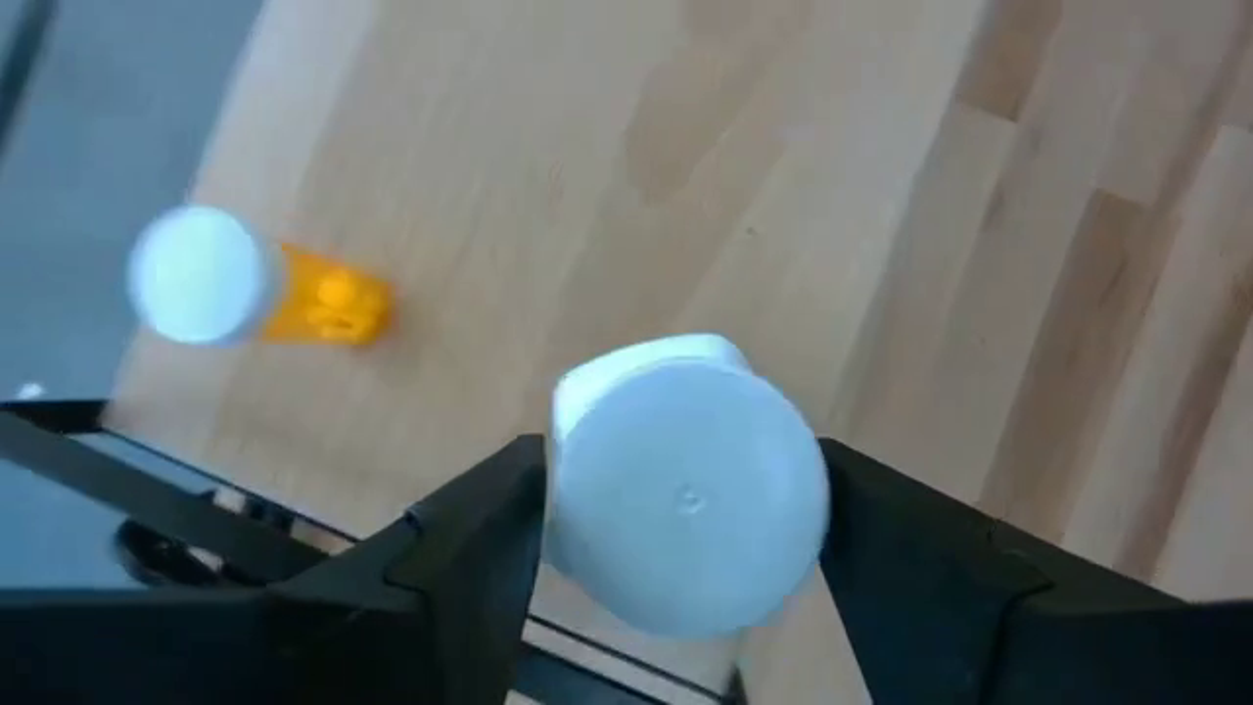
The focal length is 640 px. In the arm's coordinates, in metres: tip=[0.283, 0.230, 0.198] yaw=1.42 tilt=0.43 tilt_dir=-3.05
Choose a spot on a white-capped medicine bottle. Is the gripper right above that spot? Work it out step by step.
White-capped medicine bottle: at (684, 488)
Going straight down, the gripper lands at: (689, 468)
Offset right in the image ≈ 0.000 m
Offset up in the image ≈ 0.000 m
Image right, in the arm's axes = (cos(yaw), sin(yaw)) = (cos(1.42), sin(1.42)) = (0.150, 0.989)
Image up, in the arm's axes = (-sin(yaw), cos(yaw)) = (-0.989, 0.150)
Move = offset right * image right + offset up * image up = 0.000 * (0.150, 0.989) + 0.000 * (-0.989, 0.150) = (0.000, 0.000) m
Target = tip + move = (0.283, 0.230) + (0.000, 0.000) = (0.283, 0.230) m
Distance to move = sqrt(0.000^2 + 0.000^2) = 0.000 m
Lined up (within 0.02 m)? 0.000 < 0.02, so yes
